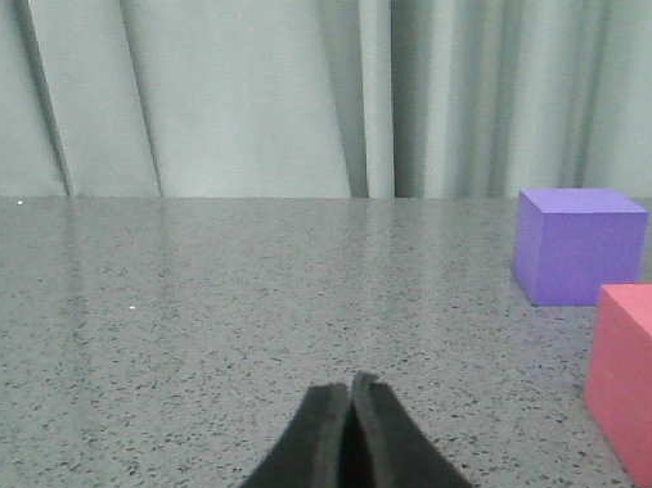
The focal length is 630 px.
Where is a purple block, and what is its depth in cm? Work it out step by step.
Location: (579, 236)
Edges: (515, 247), (642, 247)
Apparent size = 642 - 515 = 127 px
Actual size ≈ 8.0 cm
Distance = focal length * actual size / apparent size = 630 * 8.0 / 127 = 39.7 cm
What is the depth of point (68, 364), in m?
0.332
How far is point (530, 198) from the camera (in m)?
0.404
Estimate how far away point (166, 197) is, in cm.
65.5
